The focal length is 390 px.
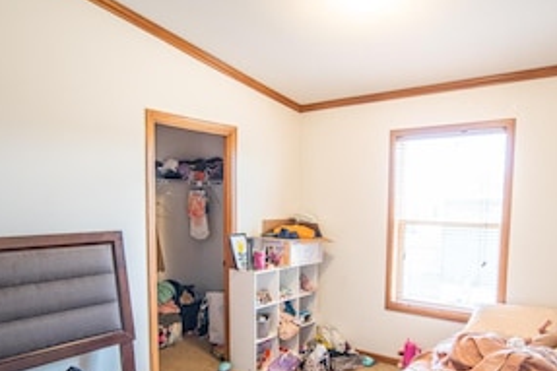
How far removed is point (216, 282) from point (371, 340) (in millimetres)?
1834

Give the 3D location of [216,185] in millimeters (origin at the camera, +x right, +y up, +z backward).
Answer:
(-642, -67, -4340)

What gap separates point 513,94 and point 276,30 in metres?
1.82

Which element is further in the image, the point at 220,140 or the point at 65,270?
the point at 220,140

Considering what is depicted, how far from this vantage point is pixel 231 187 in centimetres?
345

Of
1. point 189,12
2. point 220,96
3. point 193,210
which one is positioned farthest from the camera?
point 193,210

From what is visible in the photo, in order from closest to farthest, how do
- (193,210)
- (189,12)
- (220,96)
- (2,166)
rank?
(2,166), (189,12), (220,96), (193,210)

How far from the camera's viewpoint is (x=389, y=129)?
3574 mm

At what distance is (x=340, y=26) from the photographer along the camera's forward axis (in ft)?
8.68

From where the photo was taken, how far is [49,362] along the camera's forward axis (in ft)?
7.15

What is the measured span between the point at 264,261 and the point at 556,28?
2.54 m

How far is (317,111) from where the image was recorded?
407 centimetres

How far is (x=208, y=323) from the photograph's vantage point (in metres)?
3.98

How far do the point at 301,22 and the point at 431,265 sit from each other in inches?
86.4

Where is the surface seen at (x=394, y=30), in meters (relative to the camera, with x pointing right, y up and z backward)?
(0.76, 0.94, -2.62)

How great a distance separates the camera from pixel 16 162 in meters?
2.32

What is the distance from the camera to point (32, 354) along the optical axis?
212 cm

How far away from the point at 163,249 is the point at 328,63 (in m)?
2.83

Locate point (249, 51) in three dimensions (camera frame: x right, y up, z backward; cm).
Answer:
(-19, 95, -316)

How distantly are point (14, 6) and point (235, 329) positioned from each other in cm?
260

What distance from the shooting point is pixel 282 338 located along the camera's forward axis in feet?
11.3

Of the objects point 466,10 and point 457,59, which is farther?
point 457,59

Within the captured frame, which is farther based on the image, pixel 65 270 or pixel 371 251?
pixel 371 251
